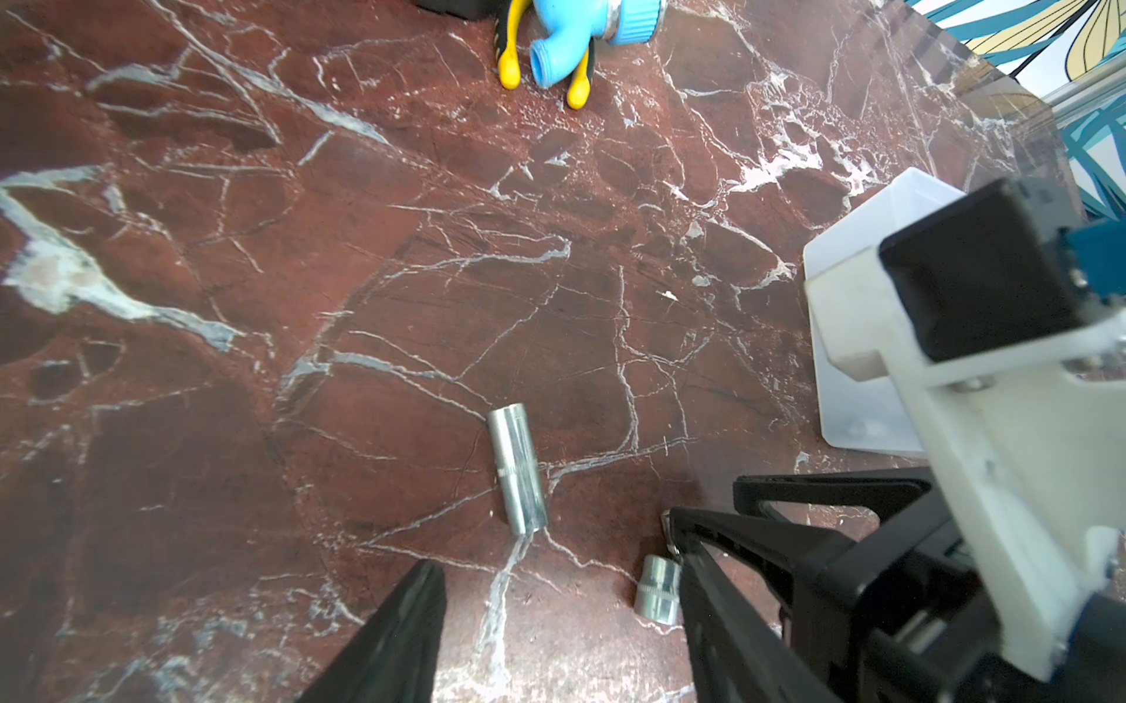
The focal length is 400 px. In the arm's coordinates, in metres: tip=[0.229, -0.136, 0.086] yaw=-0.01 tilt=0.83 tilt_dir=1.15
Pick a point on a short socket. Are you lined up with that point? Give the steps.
Short socket: at (656, 589)
Going straight down, the gripper lands at: (488, 529)
Offset right in the picture ≈ 0.071 m
Offset up in the picture ≈ -0.024 m
Picture right, in the arm's axes = (cos(yaw), sin(yaw)) = (cos(-0.01), sin(-0.01)) = (1.000, -0.010)
Picture up, in the arm's axes = (-sin(yaw), cos(yaw)) = (0.010, 1.000)
Move = offset right × picture right + offset up × picture up = 0.071 × (1.000, -0.010) + (-0.024) × (0.010, 1.000) = (0.071, -0.025) m
New position = tip + move = (0.229, -0.136) + (0.071, -0.025) = (0.300, -0.161) m
Length of the move = √(0.071² + (-0.025)²) = 0.075 m
Lined up (within 0.02 m)? 0.075 ≥ 0.02, so no
